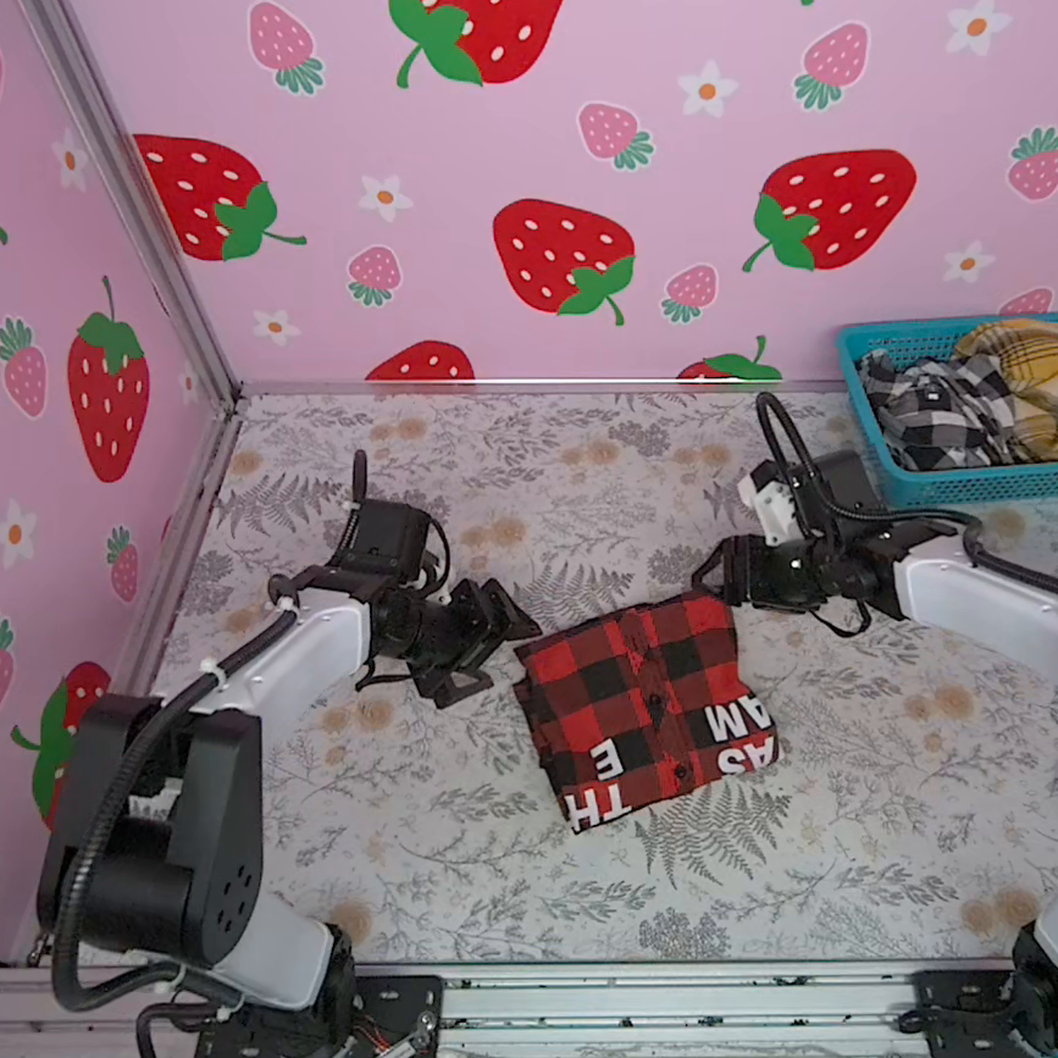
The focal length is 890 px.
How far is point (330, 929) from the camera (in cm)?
66.2
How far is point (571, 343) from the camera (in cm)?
121.6
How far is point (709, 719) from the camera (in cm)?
88.3
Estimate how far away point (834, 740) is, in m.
0.92
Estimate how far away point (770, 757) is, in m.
0.88
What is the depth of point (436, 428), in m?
1.19
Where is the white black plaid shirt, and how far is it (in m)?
(963, 395), 1.101 m
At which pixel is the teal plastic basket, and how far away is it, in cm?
(1048, 403), 110.0 cm
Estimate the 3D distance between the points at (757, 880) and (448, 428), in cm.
67.1
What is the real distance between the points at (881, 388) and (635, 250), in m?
0.35
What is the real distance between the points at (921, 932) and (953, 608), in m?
0.36
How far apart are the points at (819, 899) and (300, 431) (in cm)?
83.6
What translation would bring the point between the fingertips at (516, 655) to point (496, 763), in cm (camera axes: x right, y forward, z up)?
-2.2, 0.8, -11.1
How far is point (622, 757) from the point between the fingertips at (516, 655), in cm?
14.5
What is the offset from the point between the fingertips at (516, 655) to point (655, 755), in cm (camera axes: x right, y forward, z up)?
13.7, -4.8, -8.6
